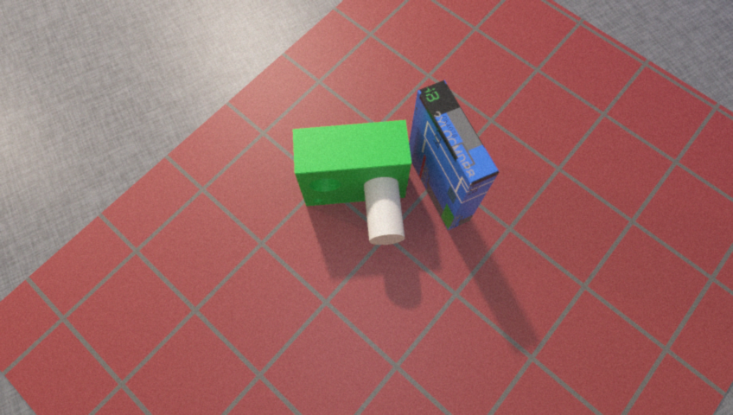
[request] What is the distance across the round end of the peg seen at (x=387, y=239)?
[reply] 2.2 cm
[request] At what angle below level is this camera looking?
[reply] 70 degrees
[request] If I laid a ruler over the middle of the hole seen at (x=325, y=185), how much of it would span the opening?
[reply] 2.0 cm
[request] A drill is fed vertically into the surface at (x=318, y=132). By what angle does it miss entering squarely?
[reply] 0 degrees
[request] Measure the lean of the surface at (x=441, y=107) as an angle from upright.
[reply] 90 degrees
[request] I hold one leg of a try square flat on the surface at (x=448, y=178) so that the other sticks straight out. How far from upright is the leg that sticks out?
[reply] 90 degrees
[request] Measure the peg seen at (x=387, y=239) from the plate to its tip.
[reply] 3.7 cm
